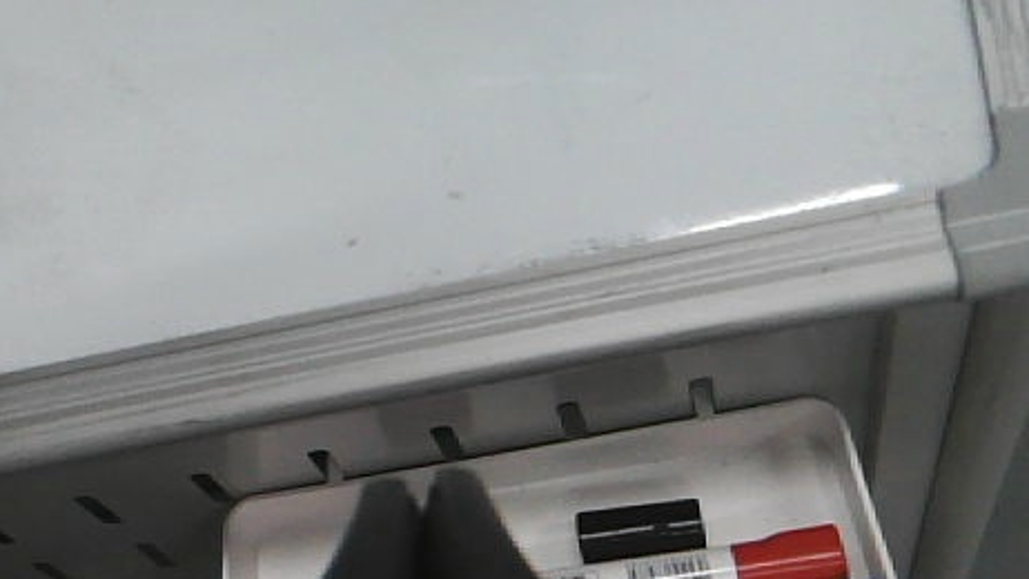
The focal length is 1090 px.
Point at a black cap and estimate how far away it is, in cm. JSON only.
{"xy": [629, 531], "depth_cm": 33.7}
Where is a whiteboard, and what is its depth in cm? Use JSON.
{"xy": [108, 50], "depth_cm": 21.6}
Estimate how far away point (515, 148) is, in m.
0.208
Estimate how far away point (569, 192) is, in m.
0.207
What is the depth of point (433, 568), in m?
0.093
